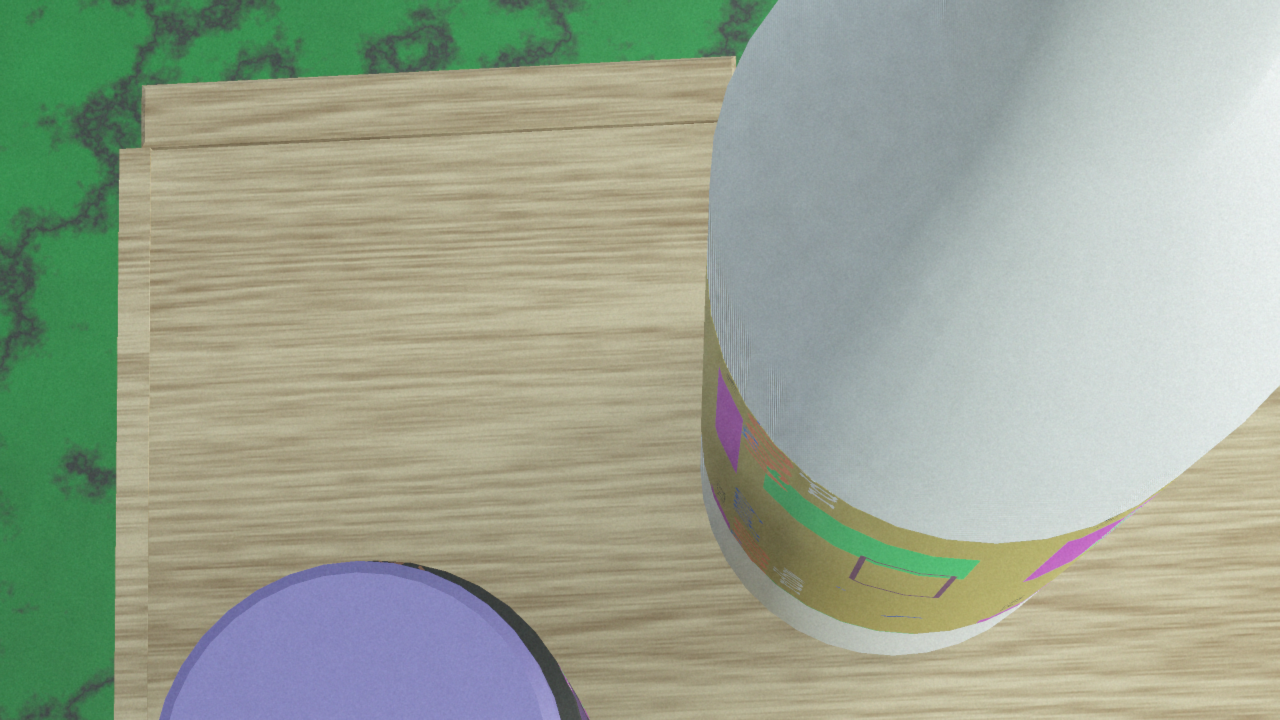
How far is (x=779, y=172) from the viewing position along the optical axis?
0.820 feet

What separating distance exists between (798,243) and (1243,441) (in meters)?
0.227

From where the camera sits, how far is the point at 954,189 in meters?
0.223

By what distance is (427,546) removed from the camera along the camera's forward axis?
44.6 centimetres

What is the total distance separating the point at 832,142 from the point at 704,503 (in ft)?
0.705

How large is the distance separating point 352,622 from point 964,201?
0.451ft

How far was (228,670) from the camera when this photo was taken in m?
0.323

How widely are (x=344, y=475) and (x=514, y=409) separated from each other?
0.037m

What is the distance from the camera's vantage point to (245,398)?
45.4 cm

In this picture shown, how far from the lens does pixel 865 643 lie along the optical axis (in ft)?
1.388

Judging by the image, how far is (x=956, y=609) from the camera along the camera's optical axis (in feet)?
1.202

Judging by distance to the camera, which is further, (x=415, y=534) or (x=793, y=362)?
(x=415, y=534)

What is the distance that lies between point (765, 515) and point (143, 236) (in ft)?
0.570

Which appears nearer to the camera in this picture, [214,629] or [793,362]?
[793,362]

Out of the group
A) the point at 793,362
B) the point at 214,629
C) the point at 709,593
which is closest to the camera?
the point at 793,362

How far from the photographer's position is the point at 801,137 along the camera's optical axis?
24.5 centimetres

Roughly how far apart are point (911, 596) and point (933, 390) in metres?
0.111

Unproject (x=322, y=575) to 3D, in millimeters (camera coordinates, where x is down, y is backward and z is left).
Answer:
(32, -326, 47)

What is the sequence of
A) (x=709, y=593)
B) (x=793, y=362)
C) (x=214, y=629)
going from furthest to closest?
(x=709, y=593) > (x=214, y=629) > (x=793, y=362)

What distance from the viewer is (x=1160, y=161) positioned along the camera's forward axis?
8.24 inches

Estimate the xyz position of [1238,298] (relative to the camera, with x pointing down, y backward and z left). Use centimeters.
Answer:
(-0.7, -23.8, -6.4)

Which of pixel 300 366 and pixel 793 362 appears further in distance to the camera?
pixel 300 366

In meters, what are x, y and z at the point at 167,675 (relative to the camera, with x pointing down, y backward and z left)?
(0.063, -0.441, 0.094)
